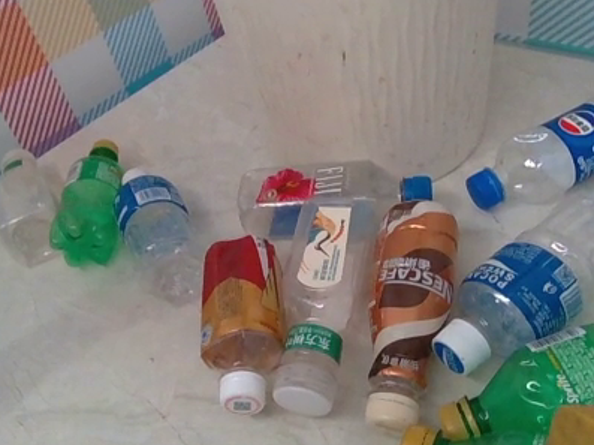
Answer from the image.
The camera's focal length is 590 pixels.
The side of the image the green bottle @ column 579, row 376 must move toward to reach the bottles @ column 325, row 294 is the left.
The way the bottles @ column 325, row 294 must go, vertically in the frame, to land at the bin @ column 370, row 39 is up.
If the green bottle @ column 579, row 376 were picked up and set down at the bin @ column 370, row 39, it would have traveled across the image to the left.
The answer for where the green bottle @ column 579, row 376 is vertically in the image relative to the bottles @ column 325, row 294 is down.
